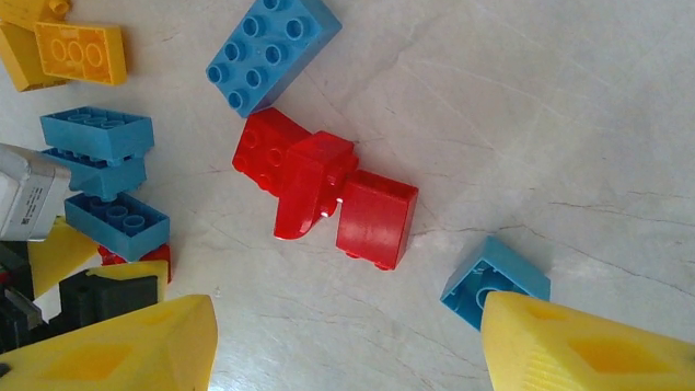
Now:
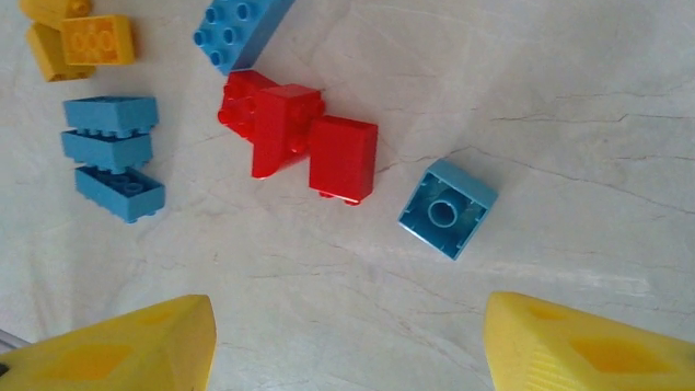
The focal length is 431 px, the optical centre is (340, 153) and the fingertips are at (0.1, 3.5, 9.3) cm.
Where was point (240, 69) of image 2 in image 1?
[260, 109]
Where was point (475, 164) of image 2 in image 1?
[525, 244]
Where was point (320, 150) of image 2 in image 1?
[352, 211]
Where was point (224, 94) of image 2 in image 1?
[242, 138]
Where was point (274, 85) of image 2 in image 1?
[302, 136]
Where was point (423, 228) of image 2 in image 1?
[466, 311]
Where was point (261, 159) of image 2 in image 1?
[286, 219]
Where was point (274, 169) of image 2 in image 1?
[301, 232]
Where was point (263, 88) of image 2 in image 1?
[292, 142]
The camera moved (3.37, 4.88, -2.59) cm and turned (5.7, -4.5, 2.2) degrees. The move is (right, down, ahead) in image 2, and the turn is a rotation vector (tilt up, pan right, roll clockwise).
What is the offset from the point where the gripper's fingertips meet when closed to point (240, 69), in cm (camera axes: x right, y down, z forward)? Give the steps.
Match in image 1: (260, 109)
Lens distortion: small
Corrected for the turn = (260, 109) rotated by (-5.7, 4.5, -2.2) degrees = (294, 155)
Shift in y = 155 − 69 = 86 px
Pixels from centre = 155 − 153 = 2 px
Depth = (focal length × move down − pixels from centre × move ahead) ÷ shift = (431 × 4.88 − 2 × (-2.59)) ÷ 86 = (2103.28 − (-5.18)) ÷ 86 = 2108.46 ÷ 86 = 24.5 cm
Right of the camera = (x − centre x) × depth ÷ focal length = (240 − 340) × 24.5 ÷ 431 = -5.7 cm
Down from the camera = (y − centre y) × depth ÷ focal length = (69 − 153) × 24.5 ÷ 431 = -4.8 cm
From the fingertips = (right, down, depth) − fingertips = (-5.7, -4.8, 24.5) − (0.1, 3.5, 9.3) = (-5.8, -8.3, 15.2) cm
If I closed now, would that point be between the fingertips? no
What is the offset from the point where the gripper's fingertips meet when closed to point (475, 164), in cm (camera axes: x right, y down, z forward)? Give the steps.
Match in image 1: (525, 244)
Lens distortion: small
Corrected for the turn = (525, 244) rotated by (-5.7, 4.5, -2.2) degrees = (577, 286)
Shift in y = 286 − 164 = 122 px
Pixels from centre = 286 − 153 = 133 px
Depth = (focal length × move down − pixels from centre × move ahead) ÷ shift = (431 × 4.88 − 133 × (-2.59)) ÷ 122 = (2103.28 − (-344.47)) ÷ 122 = 2447.75 ÷ 122 = 20.1 cm
Right of the camera = (x − centre x) × depth ÷ focal length = (475 − 340) × 20.1 ÷ 431 = 6.3 cm
Down from the camera = (y − centre y) × depth ÷ focal length = (164 − 153) × 20.1 ÷ 431 = 0.5 cm
From the fingertips = (right, down, depth) − fingertips = (6.3, 0.5, 20.1) − (0.1, 3.5, 9.3) = (6.2, -3.0, 10.8) cm
If I closed now, would that point be between the fingertips? no
